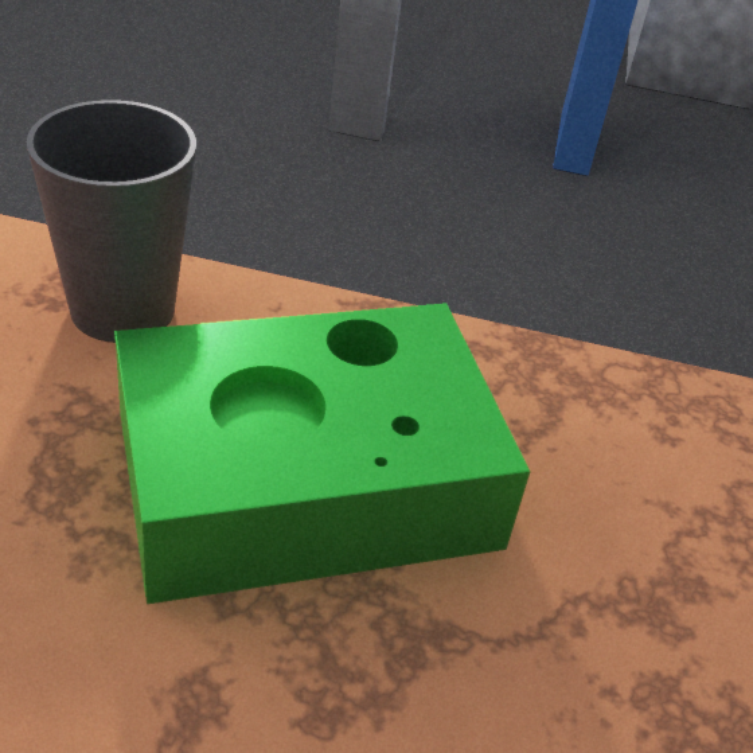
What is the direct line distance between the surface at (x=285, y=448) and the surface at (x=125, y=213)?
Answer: 14.5 centimetres.
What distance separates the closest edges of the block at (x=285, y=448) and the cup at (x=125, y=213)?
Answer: 4.7 centimetres.
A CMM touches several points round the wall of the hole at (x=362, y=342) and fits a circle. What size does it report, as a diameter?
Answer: 3.5 centimetres.
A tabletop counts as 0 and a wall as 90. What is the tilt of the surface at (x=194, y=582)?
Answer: 90 deg.
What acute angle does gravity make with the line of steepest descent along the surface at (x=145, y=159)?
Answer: 7 deg.
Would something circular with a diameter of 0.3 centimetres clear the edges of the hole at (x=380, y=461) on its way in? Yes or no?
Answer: Yes.
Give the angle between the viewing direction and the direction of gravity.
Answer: 48 deg.
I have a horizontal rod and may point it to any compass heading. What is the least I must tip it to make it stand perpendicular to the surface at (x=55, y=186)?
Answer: 7 deg.
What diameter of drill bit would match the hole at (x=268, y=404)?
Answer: 5.1 centimetres.
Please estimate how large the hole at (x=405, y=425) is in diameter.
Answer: 1.3 centimetres.
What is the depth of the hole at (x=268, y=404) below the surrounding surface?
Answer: 1.1 centimetres.
